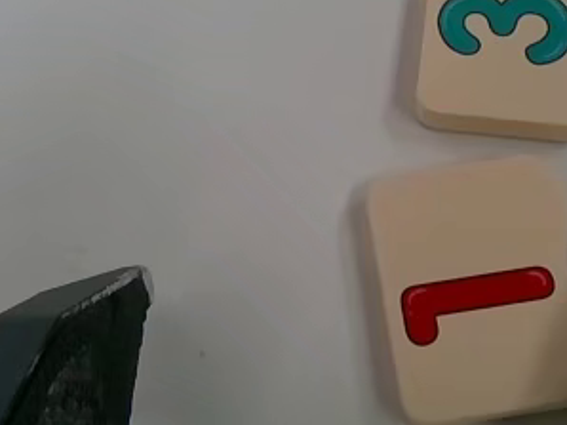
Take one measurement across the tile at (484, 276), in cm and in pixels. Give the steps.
Actual span ≈ 3.5 cm
Edges: (464, 163), (509, 415)
Apparent span = √((509 - 464)² + (415 - 163)²) = 256 px
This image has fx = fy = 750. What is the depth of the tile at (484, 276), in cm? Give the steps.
Distance = focal length × actual span / apparent span = 750 × 3.5 / 256 = 10.3 cm
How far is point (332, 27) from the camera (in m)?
0.122
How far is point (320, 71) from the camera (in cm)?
11.9
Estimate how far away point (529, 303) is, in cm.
10.0
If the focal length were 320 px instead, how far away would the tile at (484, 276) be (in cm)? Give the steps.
Distance = focal length × actual span / apparent span = 320 × 3.5 / 256 = 4.4 cm
